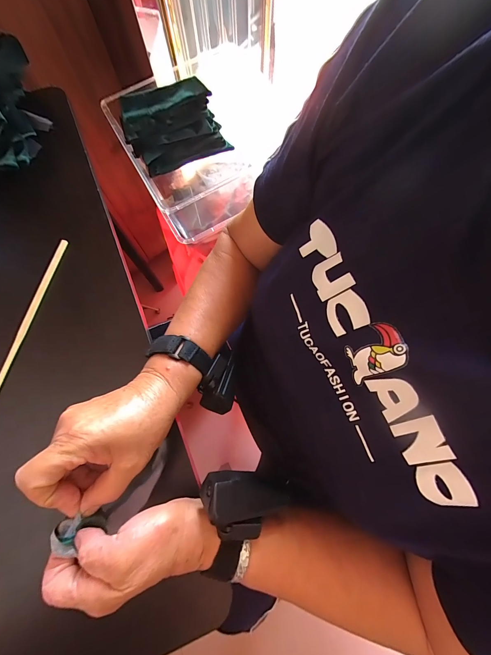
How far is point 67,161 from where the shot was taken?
0.439 m

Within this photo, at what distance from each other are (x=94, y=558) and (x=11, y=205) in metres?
0.480

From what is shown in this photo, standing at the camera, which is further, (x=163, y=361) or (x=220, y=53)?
(x=220, y=53)

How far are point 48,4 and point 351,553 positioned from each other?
86.8 cm

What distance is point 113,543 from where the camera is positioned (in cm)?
20.0

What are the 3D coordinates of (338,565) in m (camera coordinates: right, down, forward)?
(0.076, 0.194, 0.227)

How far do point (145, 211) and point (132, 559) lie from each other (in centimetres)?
96.2

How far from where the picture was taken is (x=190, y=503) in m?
0.239

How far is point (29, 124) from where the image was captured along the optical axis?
424 millimetres

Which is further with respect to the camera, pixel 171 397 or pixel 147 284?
pixel 147 284

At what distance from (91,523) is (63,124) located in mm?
559

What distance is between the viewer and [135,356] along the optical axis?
622 mm

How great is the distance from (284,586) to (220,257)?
310mm

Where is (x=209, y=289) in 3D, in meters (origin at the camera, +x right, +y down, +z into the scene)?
(-0.040, -0.043, 0.313)

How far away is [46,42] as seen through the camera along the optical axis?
1.619ft

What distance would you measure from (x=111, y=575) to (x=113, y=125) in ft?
2.214

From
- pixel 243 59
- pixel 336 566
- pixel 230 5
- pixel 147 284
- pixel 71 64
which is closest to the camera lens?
pixel 336 566

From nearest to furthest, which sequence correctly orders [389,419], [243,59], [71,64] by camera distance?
[389,419], [71,64], [243,59]

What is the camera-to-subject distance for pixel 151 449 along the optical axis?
0.238 meters

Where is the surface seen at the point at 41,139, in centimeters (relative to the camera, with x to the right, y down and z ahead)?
(-32.0, -29.6, 44.1)

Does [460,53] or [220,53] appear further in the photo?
[220,53]

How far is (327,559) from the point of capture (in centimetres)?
22.9

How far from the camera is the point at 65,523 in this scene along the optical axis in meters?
0.224
